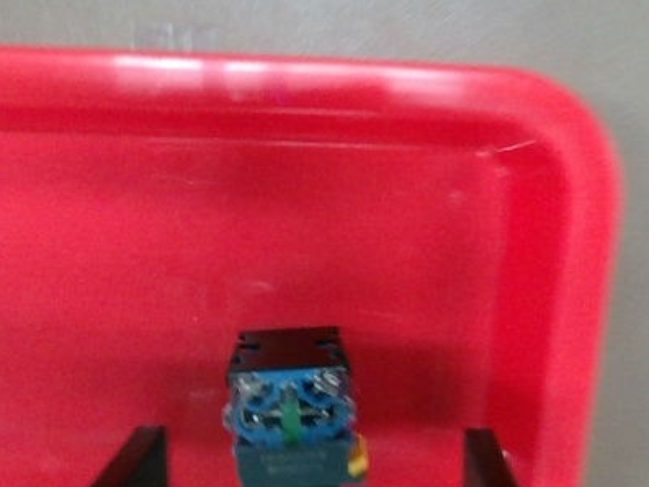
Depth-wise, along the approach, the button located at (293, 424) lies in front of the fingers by 1.0 centimeters.
